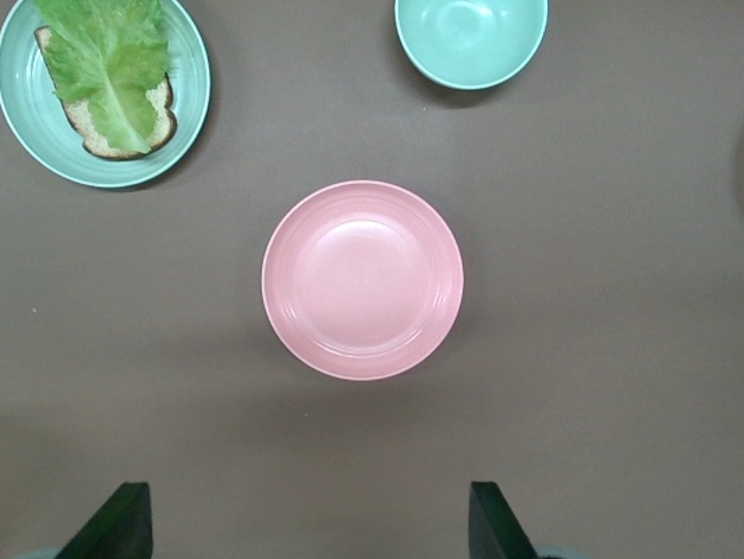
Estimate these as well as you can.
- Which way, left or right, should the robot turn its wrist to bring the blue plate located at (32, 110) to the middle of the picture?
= left
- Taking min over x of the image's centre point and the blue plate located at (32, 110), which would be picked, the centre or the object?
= the object
